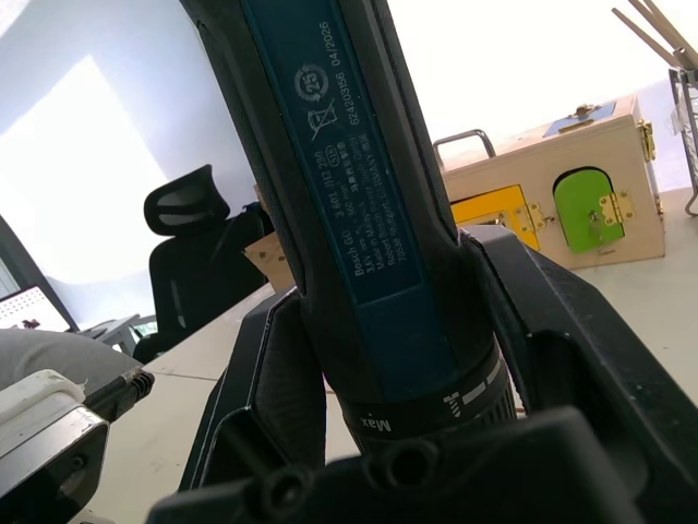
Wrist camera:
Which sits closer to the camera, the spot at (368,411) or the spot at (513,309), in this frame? the spot at (513,309)
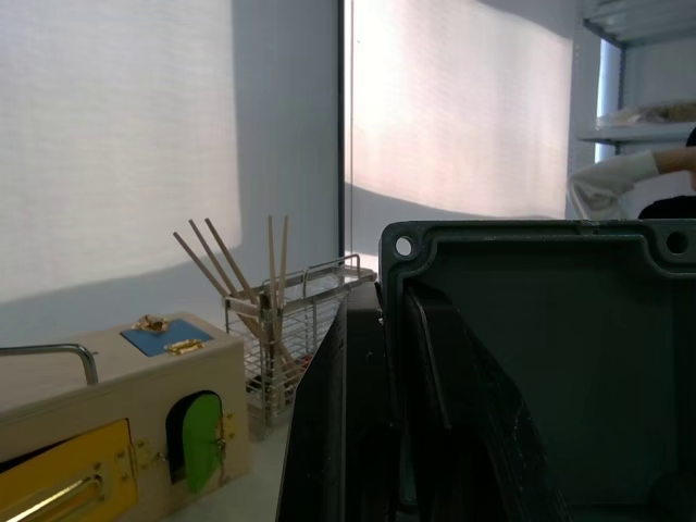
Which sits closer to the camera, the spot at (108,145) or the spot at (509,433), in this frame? the spot at (509,433)
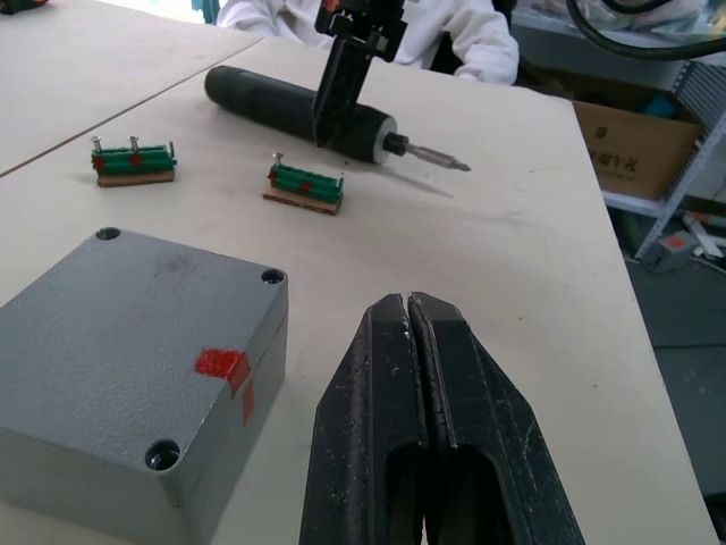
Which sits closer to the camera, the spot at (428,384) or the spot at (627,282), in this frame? the spot at (428,384)
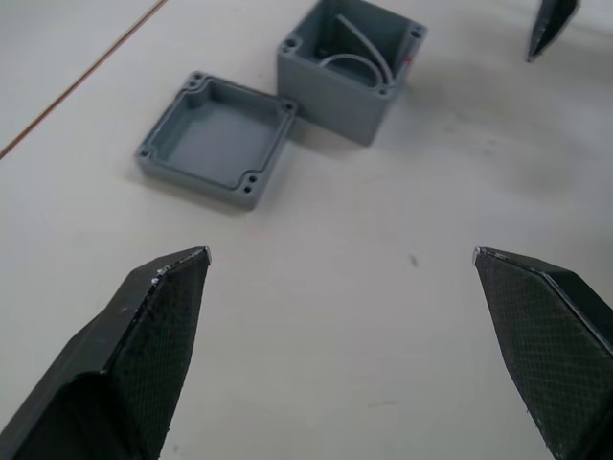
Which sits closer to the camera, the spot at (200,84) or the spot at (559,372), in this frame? the spot at (559,372)
